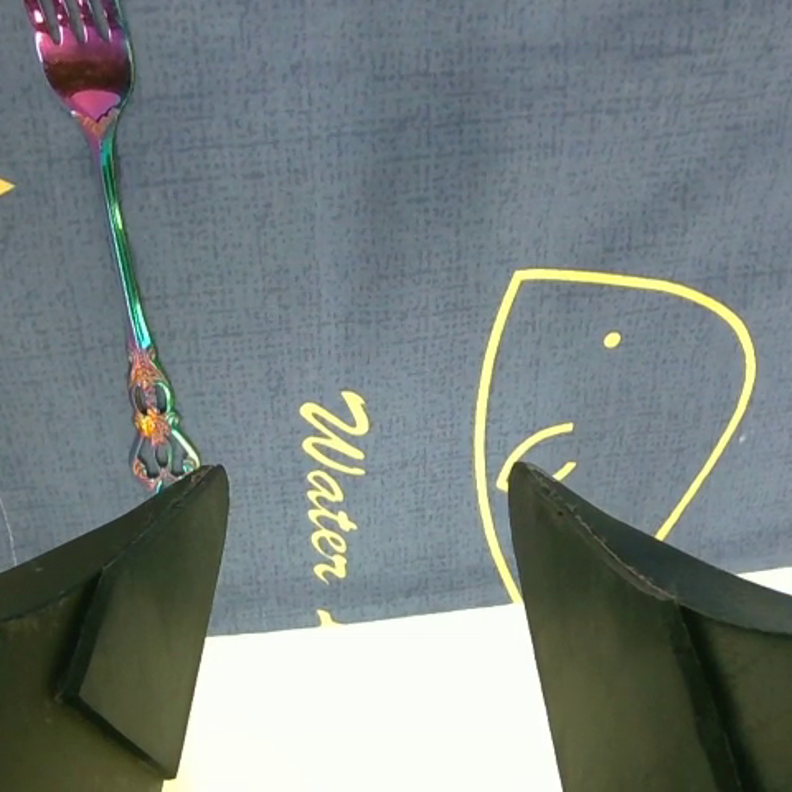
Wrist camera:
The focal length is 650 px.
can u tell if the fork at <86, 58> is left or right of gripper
left
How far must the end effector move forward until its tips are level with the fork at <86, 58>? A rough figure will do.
approx. 0.12 m
